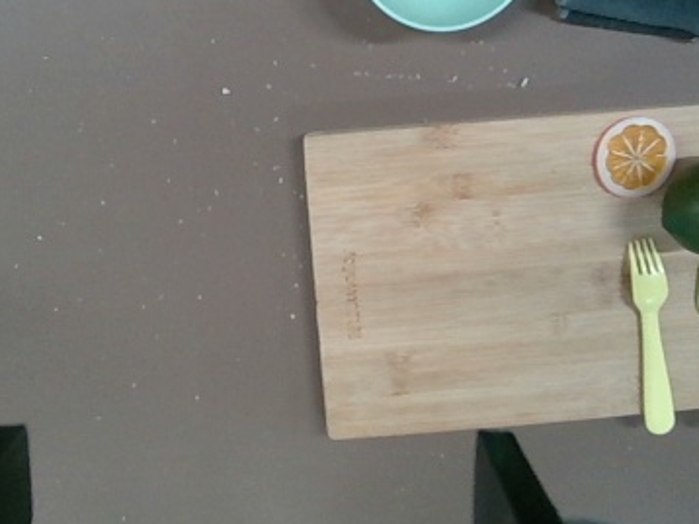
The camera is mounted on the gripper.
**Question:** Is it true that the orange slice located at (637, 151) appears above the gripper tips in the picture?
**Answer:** Yes

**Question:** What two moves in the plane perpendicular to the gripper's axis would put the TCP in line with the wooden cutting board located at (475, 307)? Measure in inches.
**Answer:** Right: 5.4 in; down: 3.4 in

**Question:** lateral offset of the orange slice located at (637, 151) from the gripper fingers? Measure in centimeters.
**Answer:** Right: 24.6 cm

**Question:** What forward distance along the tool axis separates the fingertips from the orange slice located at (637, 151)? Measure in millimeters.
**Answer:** About 373 mm

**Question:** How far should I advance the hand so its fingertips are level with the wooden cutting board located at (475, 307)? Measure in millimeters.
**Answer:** About 387 mm

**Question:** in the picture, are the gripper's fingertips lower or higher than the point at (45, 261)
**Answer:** Lower

